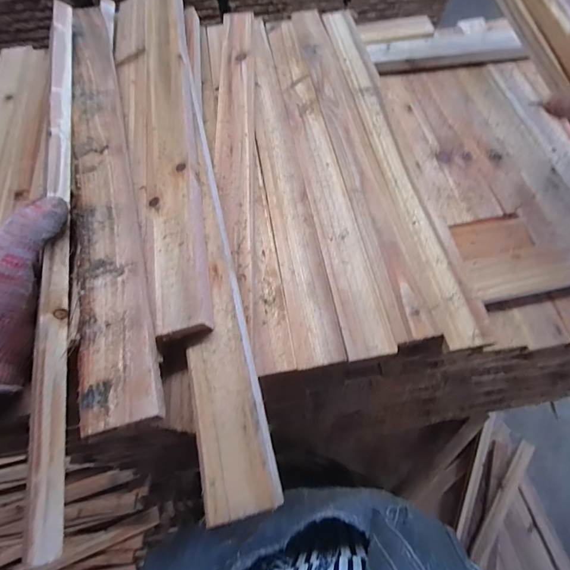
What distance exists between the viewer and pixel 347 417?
1.901 ft

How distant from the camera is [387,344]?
0.301 meters

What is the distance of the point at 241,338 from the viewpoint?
0.799ft

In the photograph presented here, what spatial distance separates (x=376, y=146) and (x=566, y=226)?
8.53 inches

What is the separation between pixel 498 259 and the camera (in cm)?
34.7

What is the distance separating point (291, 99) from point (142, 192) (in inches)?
9.34

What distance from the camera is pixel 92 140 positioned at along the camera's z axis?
30.8cm

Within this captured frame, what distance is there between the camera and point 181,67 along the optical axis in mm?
366

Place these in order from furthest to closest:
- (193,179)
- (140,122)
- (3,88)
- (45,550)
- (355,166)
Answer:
(3,88) → (355,166) → (140,122) → (193,179) → (45,550)

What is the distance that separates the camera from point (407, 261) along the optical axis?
0.332 m

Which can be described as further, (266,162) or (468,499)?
(468,499)

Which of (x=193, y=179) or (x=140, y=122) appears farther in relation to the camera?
(x=140, y=122)

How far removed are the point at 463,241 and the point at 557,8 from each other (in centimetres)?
25.4

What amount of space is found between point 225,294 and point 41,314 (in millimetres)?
130

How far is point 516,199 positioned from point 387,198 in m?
0.158

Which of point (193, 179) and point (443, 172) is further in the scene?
point (443, 172)

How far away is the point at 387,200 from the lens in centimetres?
35.9

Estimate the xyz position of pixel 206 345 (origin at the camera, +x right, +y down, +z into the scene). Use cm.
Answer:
(-5.4, 4.1, 24.9)

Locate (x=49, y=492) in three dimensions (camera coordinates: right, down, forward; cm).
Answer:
(-13.9, 12.2, 21.9)

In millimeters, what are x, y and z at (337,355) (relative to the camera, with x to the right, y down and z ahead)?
(43, 57, 300)

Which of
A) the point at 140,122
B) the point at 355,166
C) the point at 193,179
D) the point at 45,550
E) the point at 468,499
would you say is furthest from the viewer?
the point at 468,499

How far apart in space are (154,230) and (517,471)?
147.2cm

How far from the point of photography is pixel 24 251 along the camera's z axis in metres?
0.252
